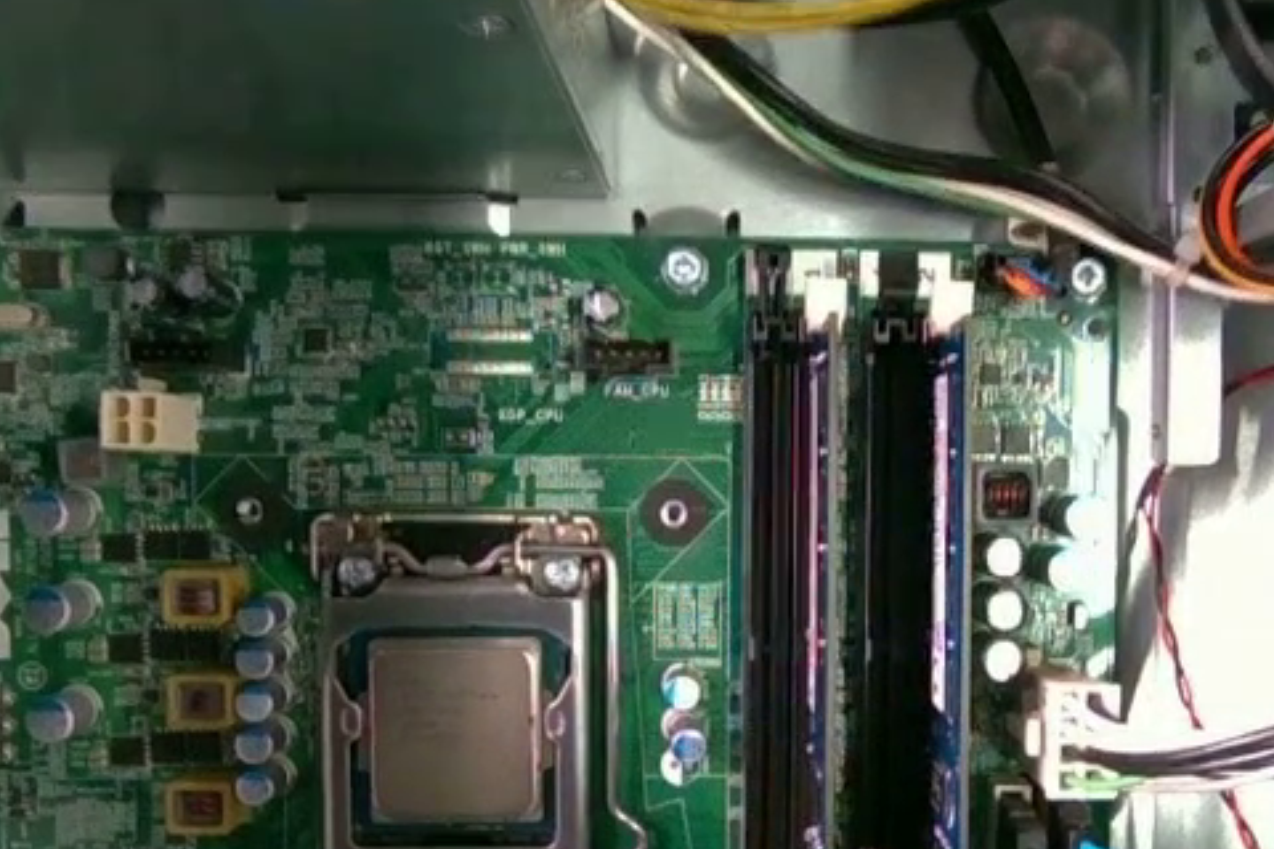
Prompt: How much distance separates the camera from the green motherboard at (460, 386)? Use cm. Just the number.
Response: 18.7

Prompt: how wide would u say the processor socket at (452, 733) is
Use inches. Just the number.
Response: 1.2

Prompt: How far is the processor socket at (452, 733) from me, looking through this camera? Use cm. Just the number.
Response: 18.2

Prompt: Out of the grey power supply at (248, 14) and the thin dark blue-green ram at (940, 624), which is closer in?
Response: grey power supply

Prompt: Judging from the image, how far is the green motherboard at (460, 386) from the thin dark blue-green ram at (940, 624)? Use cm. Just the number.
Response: 9.4

